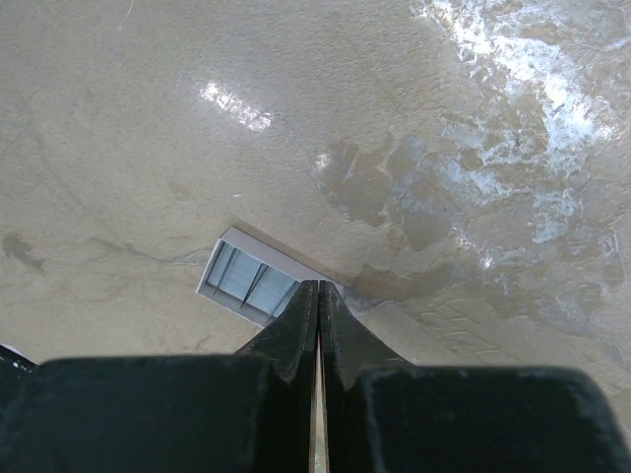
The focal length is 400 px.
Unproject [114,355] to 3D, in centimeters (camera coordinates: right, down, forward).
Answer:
(-10.6, 6.3, 21.0)

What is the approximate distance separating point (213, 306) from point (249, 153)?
0.244ft

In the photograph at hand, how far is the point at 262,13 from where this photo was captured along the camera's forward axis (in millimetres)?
133

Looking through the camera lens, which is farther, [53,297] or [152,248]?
[53,297]

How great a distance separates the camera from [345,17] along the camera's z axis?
129mm

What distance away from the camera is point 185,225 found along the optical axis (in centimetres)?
17.1

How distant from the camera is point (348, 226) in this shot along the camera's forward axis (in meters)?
0.158

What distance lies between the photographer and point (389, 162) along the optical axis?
14.5cm

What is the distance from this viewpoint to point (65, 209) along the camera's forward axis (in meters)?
0.179

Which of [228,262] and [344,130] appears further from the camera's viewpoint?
[228,262]

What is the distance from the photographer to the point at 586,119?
0.128 m

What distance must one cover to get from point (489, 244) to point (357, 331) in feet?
0.267

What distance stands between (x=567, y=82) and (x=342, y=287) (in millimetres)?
108

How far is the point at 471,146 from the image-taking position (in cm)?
13.8

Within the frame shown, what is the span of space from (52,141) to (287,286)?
11.4 centimetres

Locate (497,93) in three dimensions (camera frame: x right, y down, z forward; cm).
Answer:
(6.0, -4.7, 13.0)

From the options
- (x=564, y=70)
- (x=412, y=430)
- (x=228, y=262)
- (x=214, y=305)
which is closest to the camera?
(x=412, y=430)

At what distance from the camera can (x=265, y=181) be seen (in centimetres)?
15.7

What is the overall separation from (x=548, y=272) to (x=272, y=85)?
0.124 metres

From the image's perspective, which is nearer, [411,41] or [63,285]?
[411,41]

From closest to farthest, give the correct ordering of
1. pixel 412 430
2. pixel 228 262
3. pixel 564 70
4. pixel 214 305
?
pixel 412 430 → pixel 564 70 → pixel 228 262 → pixel 214 305

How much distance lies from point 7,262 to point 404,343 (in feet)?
0.642

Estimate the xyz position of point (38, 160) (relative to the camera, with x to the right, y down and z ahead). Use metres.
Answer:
(-0.118, -0.032, 0.171)
